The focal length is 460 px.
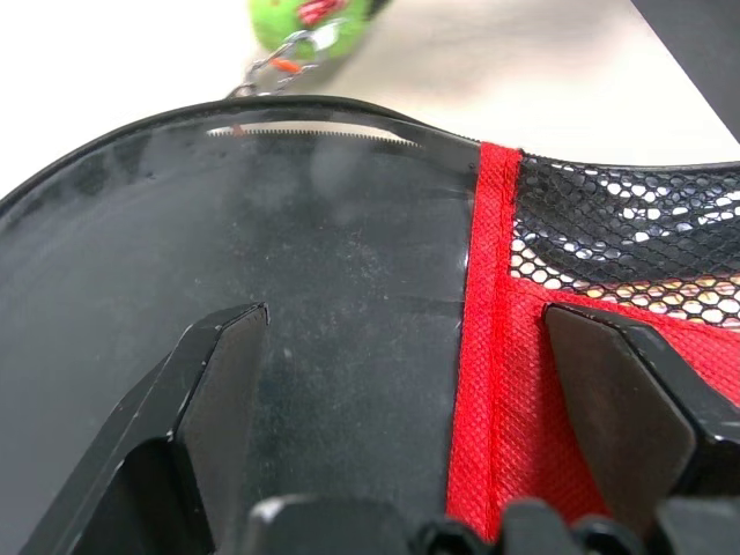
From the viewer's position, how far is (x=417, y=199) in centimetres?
12.7

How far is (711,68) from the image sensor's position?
0.533 ft

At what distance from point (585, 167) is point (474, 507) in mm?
83

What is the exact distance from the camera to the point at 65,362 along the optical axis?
4.89 inches

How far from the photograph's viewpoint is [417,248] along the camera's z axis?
12.2 centimetres

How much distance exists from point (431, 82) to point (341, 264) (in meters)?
0.097

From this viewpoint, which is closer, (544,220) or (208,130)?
(544,220)

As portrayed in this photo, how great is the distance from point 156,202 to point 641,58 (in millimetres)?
185

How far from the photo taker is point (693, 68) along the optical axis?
16.4 cm

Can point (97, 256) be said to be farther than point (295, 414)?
Yes

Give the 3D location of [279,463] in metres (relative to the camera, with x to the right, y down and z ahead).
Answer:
(-0.019, 0.041, 0.102)

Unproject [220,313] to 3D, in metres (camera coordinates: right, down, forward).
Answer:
(-0.030, 0.006, 0.094)

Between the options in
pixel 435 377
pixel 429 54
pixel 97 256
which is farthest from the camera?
pixel 429 54

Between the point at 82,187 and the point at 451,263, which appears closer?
the point at 451,263

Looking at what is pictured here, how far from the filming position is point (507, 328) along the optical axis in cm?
10.6

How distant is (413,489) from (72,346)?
0.329 ft

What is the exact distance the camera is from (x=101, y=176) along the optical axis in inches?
5.90

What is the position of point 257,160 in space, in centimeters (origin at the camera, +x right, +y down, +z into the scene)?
(-3.5, -3.9, 14.5)

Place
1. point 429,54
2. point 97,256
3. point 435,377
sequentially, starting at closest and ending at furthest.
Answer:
point 435,377
point 97,256
point 429,54

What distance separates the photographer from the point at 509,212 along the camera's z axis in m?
0.115

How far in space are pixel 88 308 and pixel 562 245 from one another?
130mm

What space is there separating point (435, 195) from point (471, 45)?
0.101m

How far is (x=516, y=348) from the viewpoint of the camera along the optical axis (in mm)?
103
